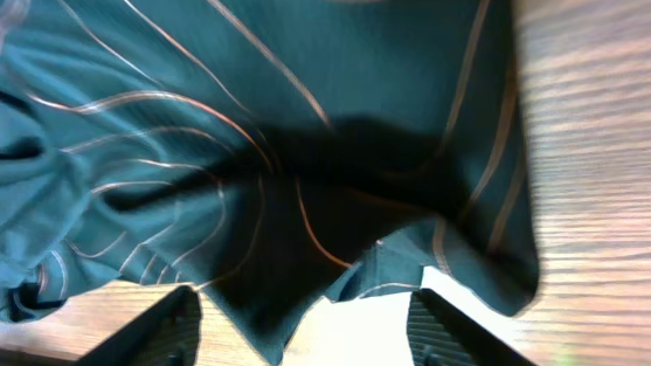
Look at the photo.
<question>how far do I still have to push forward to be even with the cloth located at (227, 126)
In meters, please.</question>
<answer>0.058 meters or so.</answer>
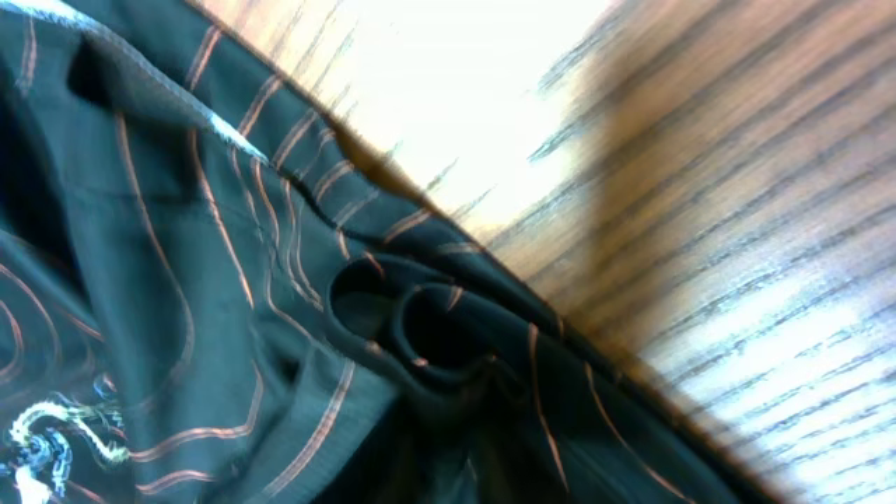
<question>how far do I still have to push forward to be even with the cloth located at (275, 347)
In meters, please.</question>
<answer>0.016 meters or so.</answer>
